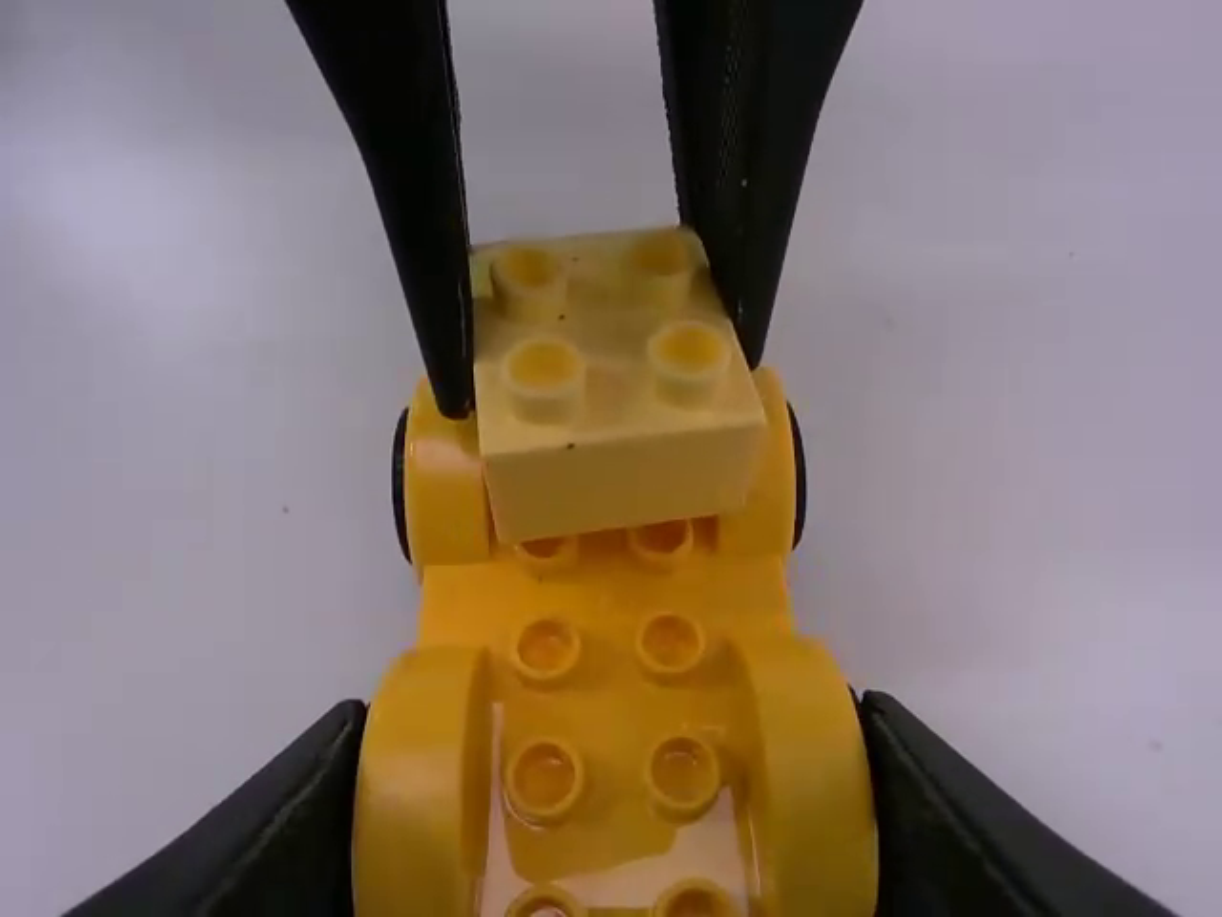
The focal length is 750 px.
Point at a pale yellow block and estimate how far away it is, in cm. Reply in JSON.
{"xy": [621, 419], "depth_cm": 8.8}
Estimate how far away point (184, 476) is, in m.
0.140
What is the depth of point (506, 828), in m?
0.089
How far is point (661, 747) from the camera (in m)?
0.091
